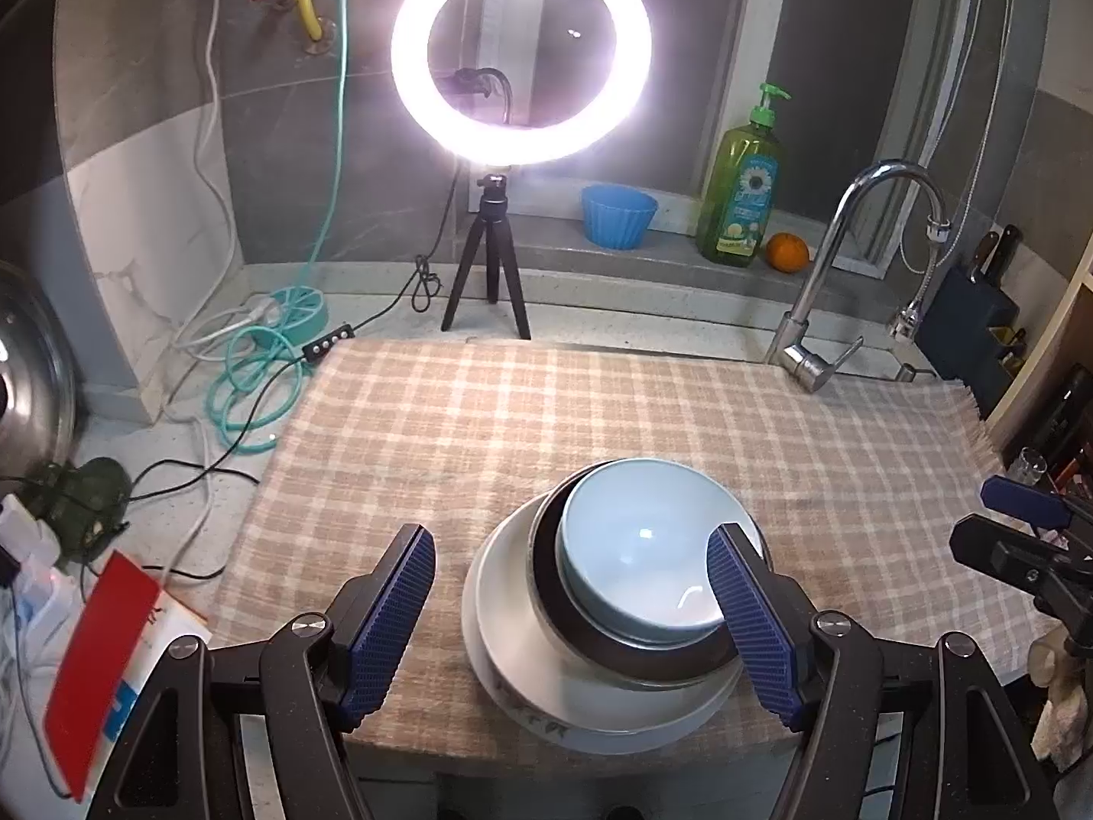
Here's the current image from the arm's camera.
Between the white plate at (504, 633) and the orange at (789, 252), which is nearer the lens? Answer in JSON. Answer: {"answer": "white plate"}
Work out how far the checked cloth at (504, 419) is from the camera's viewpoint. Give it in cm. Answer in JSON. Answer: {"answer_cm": 44.5}
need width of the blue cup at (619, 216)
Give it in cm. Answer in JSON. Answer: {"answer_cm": 9.7}
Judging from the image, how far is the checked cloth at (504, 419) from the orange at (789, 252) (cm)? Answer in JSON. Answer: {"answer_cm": 51.8}
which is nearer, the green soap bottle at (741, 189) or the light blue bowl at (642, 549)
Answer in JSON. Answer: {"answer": "light blue bowl"}
